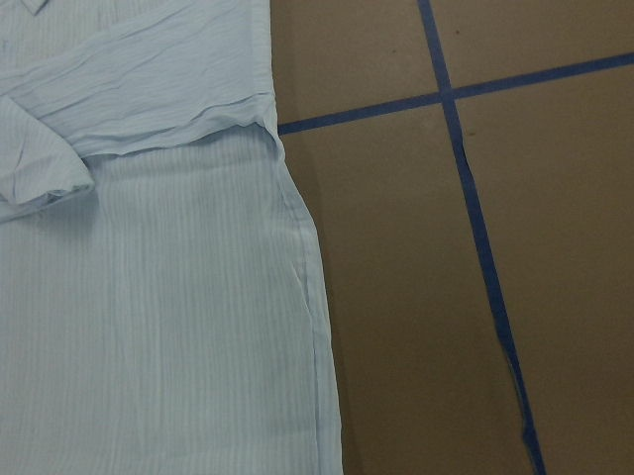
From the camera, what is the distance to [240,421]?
0.322m

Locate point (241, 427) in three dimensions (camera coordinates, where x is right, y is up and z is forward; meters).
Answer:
(-0.054, -0.134, 0.321)

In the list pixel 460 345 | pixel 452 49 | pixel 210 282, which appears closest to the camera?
pixel 460 345

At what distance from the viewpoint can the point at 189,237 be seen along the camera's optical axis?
0.367m

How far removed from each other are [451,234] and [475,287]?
42 millimetres

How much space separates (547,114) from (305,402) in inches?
11.04

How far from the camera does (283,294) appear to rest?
0.341m

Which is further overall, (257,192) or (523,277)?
(257,192)

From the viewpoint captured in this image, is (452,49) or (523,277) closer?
(523,277)

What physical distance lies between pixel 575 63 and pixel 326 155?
20.7 centimetres

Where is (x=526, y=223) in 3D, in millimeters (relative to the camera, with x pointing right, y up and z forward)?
(150, 9, 330)

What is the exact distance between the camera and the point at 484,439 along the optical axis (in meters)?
0.296

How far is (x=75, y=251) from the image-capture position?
38.0 cm

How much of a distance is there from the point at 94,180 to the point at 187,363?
181mm

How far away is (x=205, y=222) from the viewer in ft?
1.209

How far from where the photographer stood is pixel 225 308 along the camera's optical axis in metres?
0.347

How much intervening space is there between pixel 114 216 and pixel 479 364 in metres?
0.307

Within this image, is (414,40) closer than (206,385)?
No

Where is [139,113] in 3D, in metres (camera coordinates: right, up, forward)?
(-0.159, 0.109, 0.408)

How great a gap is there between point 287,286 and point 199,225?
0.090 m

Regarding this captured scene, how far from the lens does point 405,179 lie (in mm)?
354

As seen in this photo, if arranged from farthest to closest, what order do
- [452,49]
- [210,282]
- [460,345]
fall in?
[452,49], [210,282], [460,345]

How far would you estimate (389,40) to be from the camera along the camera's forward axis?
0.390 m
